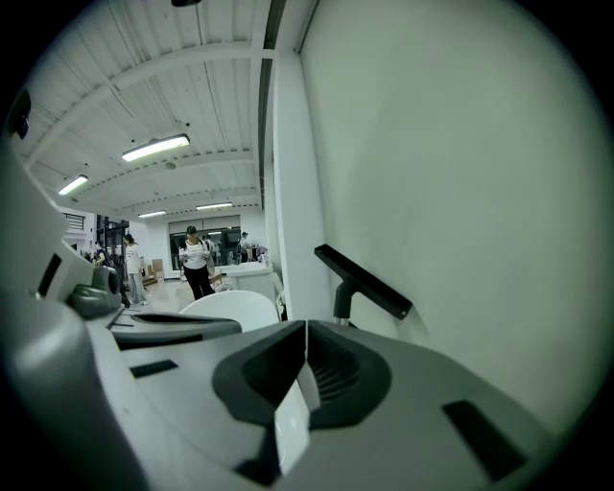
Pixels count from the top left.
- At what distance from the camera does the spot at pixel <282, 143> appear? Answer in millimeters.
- It's 591 mm away.
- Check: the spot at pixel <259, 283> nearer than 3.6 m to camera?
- yes
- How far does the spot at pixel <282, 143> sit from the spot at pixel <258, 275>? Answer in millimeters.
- Around 1302 mm, point to point.
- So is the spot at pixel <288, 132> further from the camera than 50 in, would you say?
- no
